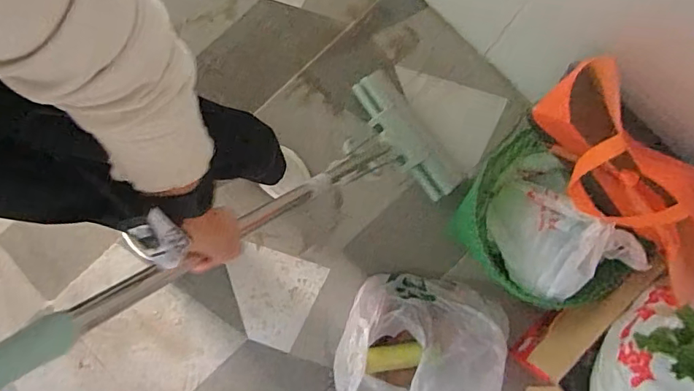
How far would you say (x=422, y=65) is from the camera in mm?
1266

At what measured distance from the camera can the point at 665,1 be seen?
996 millimetres

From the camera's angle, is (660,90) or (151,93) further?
(660,90)

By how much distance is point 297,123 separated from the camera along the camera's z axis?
4.016 ft

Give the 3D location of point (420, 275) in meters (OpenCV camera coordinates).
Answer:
(0.173, 0.192, 1.165)

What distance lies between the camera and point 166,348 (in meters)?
1.17

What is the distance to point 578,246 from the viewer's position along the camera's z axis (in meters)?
0.90

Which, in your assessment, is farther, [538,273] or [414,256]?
[414,256]

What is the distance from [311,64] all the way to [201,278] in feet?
2.03

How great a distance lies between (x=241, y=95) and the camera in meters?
1.23

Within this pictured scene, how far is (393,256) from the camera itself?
1187 millimetres

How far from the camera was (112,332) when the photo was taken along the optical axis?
1.16 meters

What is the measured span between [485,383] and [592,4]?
846 mm

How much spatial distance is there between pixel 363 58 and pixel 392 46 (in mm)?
82

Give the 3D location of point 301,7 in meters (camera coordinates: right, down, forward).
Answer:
(-0.125, -0.506, 1.290)

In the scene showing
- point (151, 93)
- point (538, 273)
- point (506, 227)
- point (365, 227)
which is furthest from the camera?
point (365, 227)

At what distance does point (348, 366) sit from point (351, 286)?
0.24 metres

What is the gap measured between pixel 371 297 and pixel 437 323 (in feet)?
0.48

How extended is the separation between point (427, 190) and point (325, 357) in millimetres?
464

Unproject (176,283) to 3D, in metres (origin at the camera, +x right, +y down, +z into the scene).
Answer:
(-0.425, 0.218, 1.171)

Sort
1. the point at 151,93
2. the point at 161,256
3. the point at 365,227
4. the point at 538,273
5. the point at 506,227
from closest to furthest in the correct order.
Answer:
the point at 151,93, the point at 161,256, the point at 538,273, the point at 506,227, the point at 365,227

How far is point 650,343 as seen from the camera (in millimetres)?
738

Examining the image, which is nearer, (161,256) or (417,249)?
(161,256)
